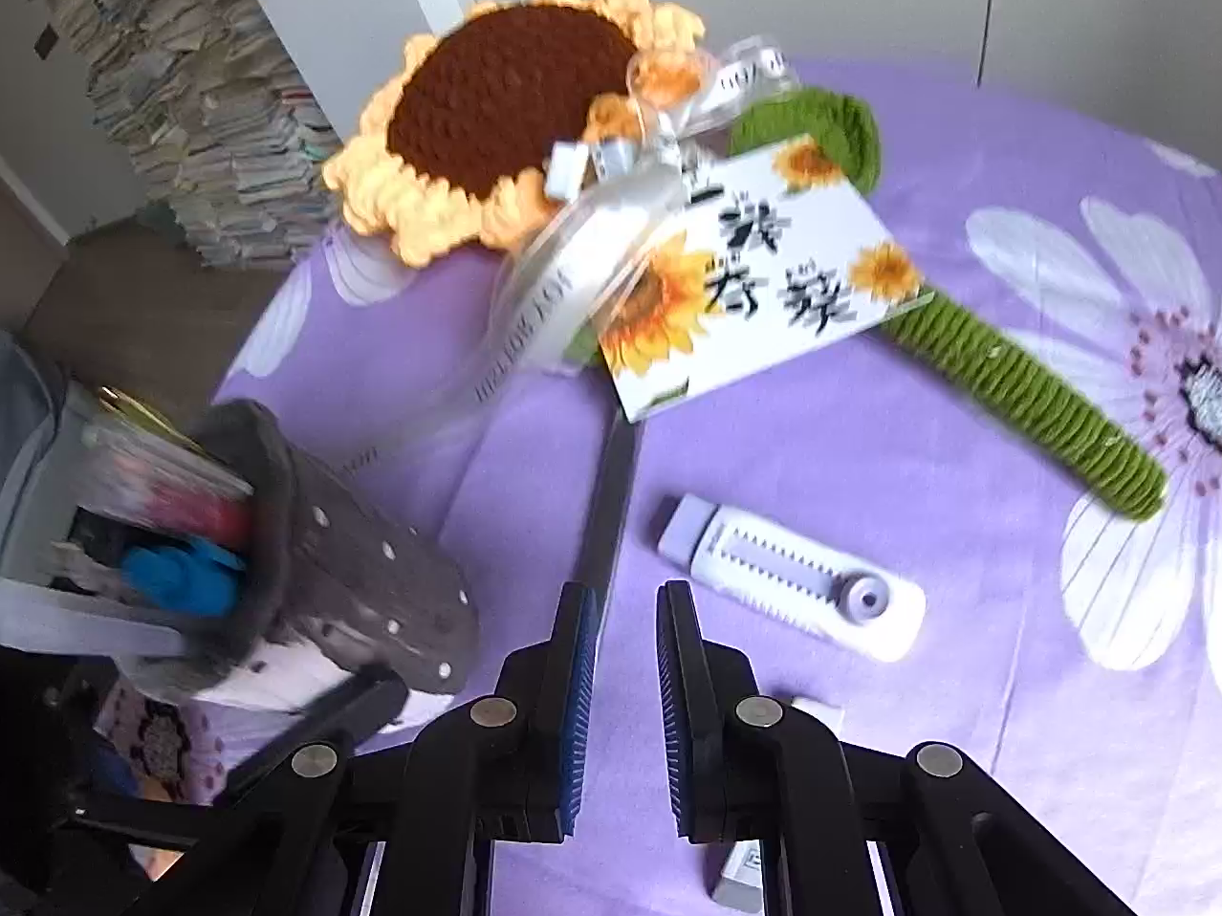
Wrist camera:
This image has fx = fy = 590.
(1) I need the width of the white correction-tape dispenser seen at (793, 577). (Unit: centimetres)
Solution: approx. 2.5 centimetres
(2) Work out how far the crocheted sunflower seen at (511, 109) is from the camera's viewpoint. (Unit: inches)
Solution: approx. 8.7 inches
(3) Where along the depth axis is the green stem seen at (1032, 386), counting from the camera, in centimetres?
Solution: approx. 15.9 centimetres
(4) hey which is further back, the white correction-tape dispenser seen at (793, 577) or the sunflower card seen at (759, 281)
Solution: the sunflower card
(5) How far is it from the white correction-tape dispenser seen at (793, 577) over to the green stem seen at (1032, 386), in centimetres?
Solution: approx. 10.2 centimetres
